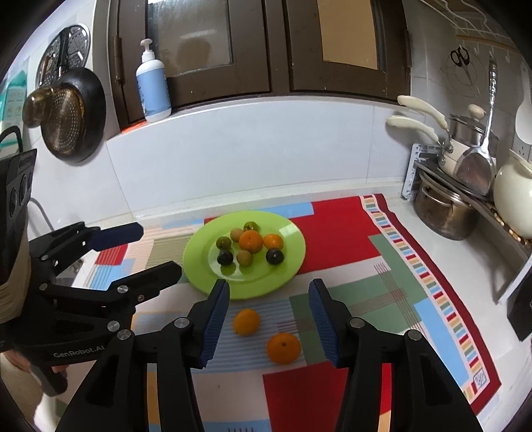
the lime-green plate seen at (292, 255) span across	218 mm
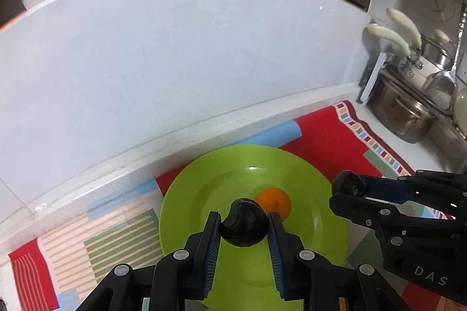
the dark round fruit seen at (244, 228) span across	25 mm
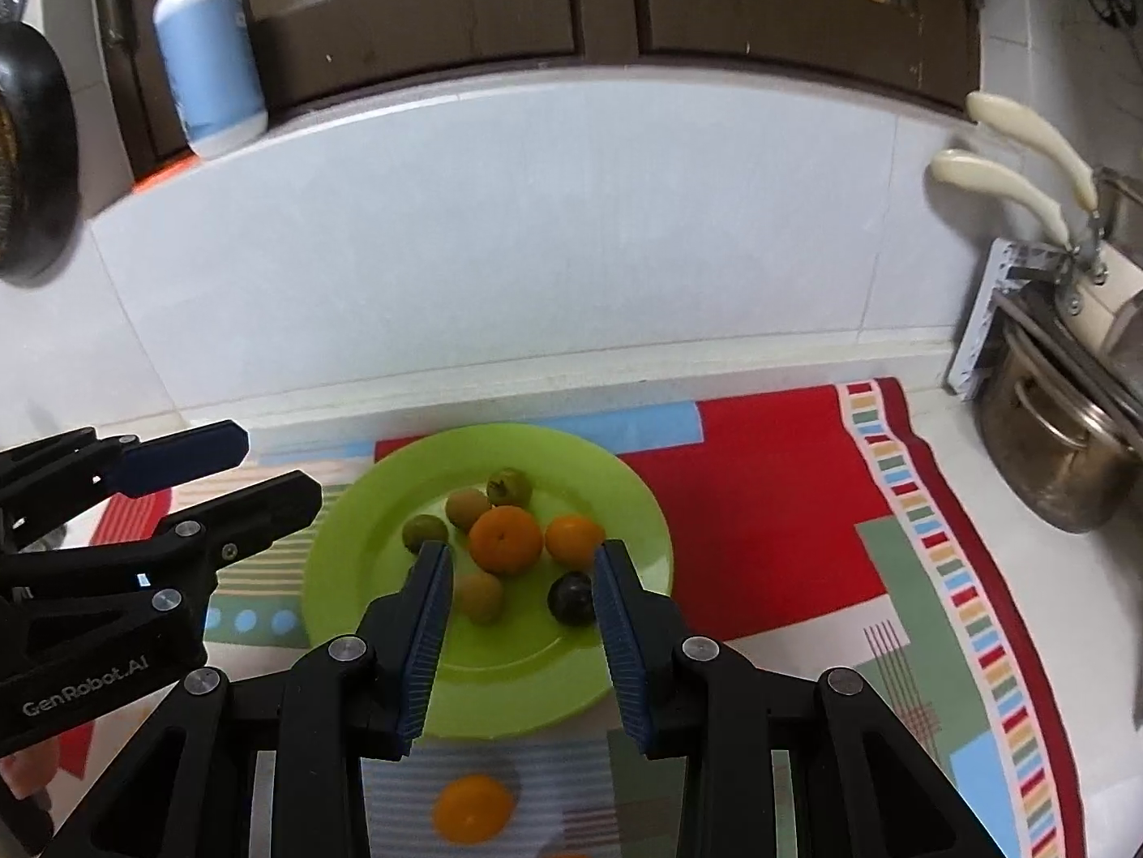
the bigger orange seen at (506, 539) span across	41 mm
